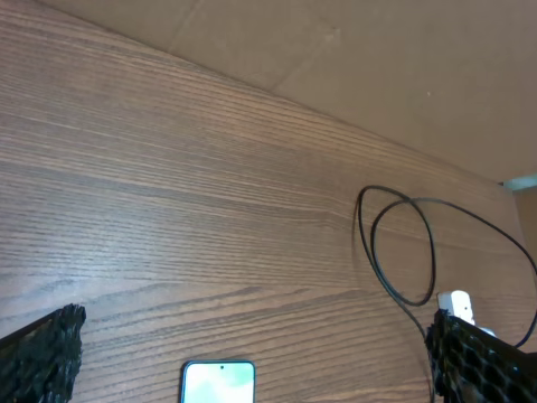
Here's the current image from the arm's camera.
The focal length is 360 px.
the phone at (218, 381) gripper-relative location: left: 4.1 cm, down: 22.5 cm, forward: 15.8 cm
